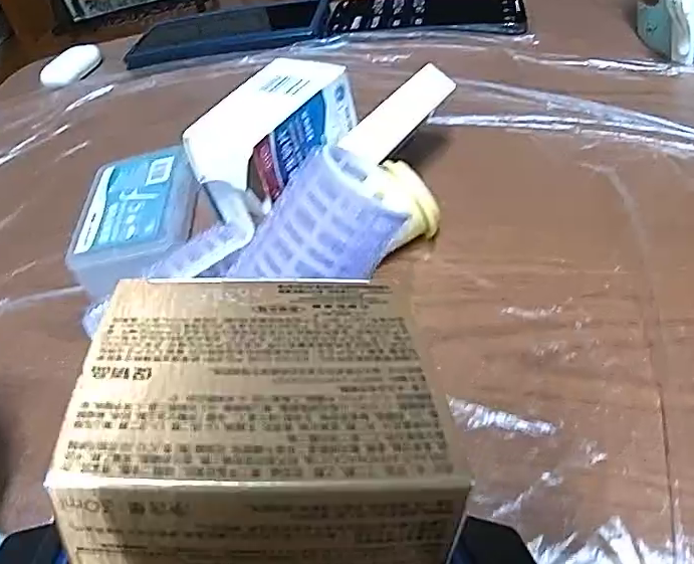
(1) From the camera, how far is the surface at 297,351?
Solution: ~0.099m.
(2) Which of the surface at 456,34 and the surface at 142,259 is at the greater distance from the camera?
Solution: The surface at 456,34.
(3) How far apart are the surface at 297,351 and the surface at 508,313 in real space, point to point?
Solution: ~0.155m.
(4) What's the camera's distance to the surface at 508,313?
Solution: ~0.236m.
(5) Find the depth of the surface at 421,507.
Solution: ~0.079m.
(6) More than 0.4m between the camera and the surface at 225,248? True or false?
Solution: False.
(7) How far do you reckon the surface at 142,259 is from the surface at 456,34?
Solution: ~0.265m.
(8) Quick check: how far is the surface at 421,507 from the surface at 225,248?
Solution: ~0.165m.
